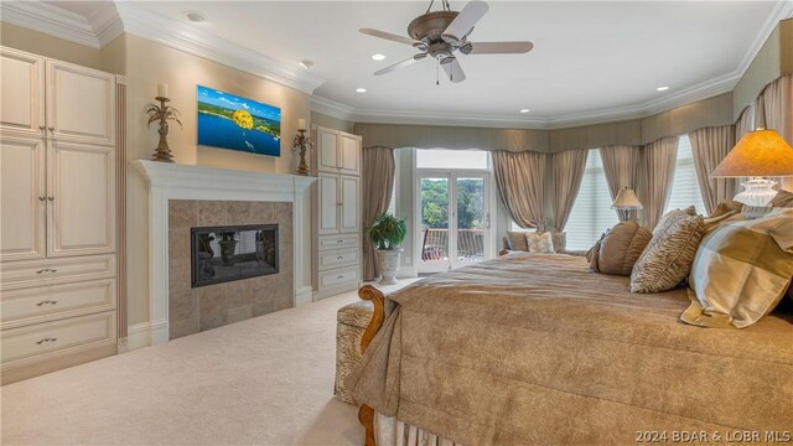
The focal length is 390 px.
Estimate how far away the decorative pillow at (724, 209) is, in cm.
221.5
